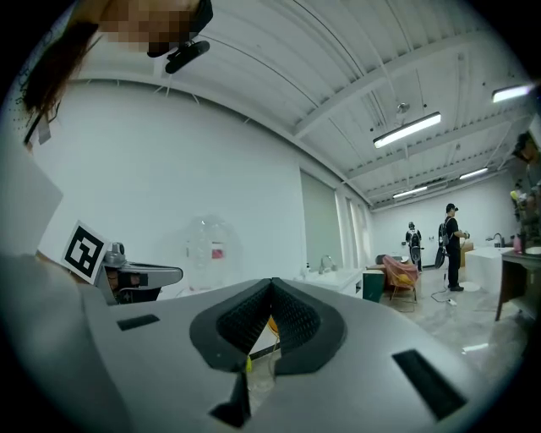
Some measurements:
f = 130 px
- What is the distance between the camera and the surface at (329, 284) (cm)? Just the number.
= 101.9
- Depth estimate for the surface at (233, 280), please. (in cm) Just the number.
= 95.3
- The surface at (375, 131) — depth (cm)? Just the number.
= 151.5
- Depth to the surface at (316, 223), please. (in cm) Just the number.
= 205.3
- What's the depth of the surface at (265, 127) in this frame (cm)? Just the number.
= 161.8
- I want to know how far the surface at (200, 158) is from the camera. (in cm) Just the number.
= 99.9
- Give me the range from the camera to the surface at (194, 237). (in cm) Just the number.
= 69.6
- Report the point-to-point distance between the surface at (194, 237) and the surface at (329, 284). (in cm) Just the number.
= 114.0
